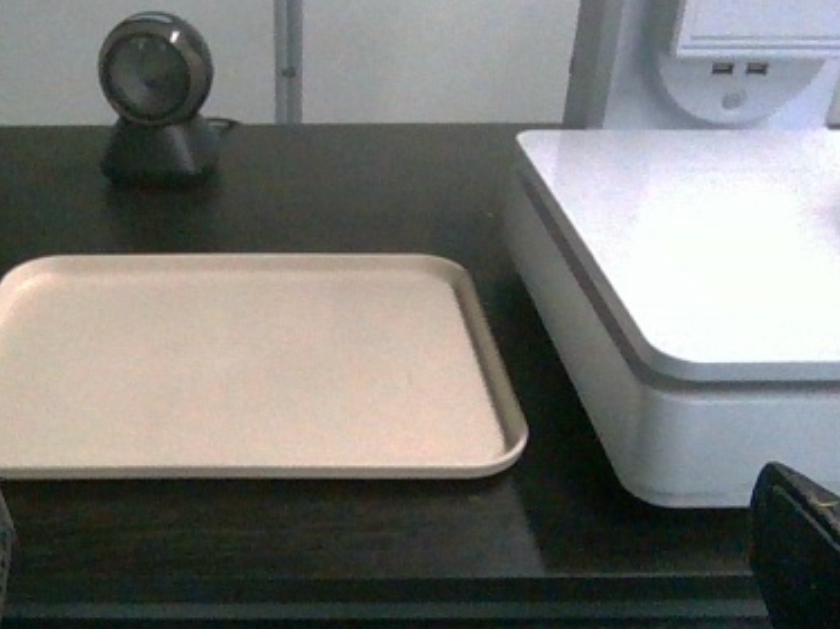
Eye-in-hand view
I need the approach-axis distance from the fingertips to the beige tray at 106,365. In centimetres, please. Something like 35 centimetres.
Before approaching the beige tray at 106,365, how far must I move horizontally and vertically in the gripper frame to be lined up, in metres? The gripper should go 0.11 metres to the left and 0.21 metres down.
